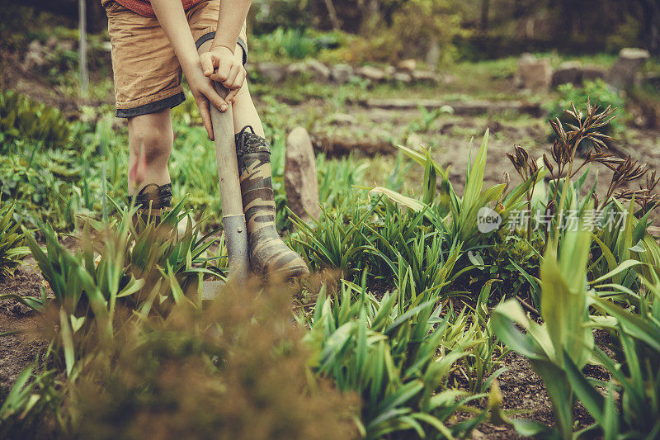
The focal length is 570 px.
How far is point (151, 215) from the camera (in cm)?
98.7
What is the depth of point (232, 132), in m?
0.88
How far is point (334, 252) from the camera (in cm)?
96.2
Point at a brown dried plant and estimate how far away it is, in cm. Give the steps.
Location: (596, 154)
Edges: (516, 144), (658, 181)
Size in the image = √((658 − 516)² + (181 − 144)²) = 147 px
True size ≈ 23.3 cm
Distance from the camera = focal length × true size / size in the image = 570 × 23.3 / 147 = 90.3 cm
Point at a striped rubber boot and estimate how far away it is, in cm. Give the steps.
Location: (262, 211)
Edges: (244, 127), (280, 279)
Size in the image = √((280 − 244)² + (279 − 127)²) = 156 px
True size ≈ 24.5 cm
Distance from the camera = focal length × true size / size in the image = 570 × 24.5 / 156 = 89.5 cm
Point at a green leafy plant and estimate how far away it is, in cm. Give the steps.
Location: (555, 325)
Edges: (555, 431), (567, 231)
Size in the image = √((567 − 555)² + (431 − 231)²) = 200 px
True size ≈ 23.2 cm
Distance from the camera = focal length × true size / size in the image = 570 × 23.2 / 200 = 66.1 cm
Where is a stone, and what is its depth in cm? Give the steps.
Location: (301, 175)
Edges: (296, 127), (306, 220)
Size in the image = √((306 − 296)² + (220 − 127)²) = 94 px
True size ≈ 20.1 cm
Distance from the camera = focal length × true size / size in the image = 570 × 20.1 / 94 = 121.9 cm
